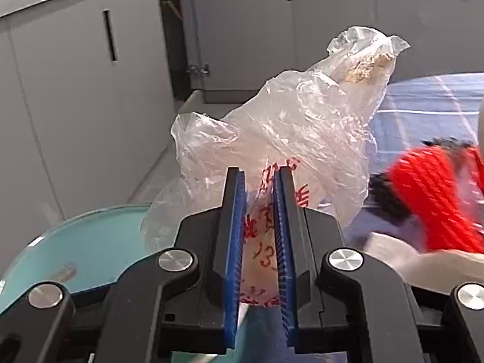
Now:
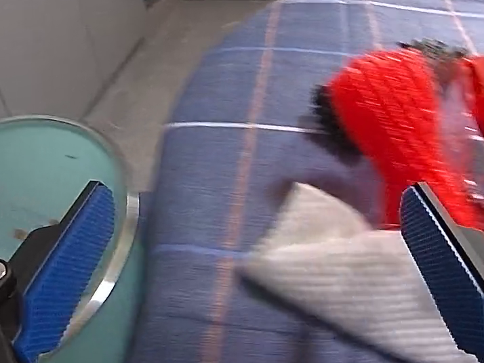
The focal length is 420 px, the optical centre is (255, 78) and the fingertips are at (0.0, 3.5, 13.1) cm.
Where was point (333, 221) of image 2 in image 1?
[397, 250]
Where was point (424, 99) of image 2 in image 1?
[447, 175]
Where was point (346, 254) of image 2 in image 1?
[409, 266]
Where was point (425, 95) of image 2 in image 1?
[448, 173]
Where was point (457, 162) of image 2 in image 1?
[469, 212]
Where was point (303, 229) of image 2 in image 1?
[381, 256]
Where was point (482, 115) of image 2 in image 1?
out of view
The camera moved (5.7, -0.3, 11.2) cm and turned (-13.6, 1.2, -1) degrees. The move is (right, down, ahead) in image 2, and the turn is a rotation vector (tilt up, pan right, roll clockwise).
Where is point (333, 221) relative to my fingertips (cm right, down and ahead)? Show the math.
In image 1: (397, 250)
Lens distortion: too large to triangulate
Depth ≈ 15.7 cm
Right of the camera ≈ 3.1 cm
Down from the camera ≈ 5.7 cm
Offset = (right, down, depth) − fingertips = (3.1, 5.7, 15.7) − (0.0, 3.5, 13.1) = (3.1, 2.2, 2.6) cm
Is that point where the fingertips would close? no
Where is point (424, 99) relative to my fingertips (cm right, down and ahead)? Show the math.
In image 1: (447, 175)
Lens distortion: too large to triangulate
Depth ≈ 16.4 cm
Right of the camera ≈ 7.0 cm
Down from the camera ≈ 0.9 cm
Offset = (right, down, depth) − fingertips = (7.0, 0.9, 16.4) − (0.0, 3.5, 13.1) = (7.0, -2.6, 3.3) cm
Is that point where the fingertips would close? no
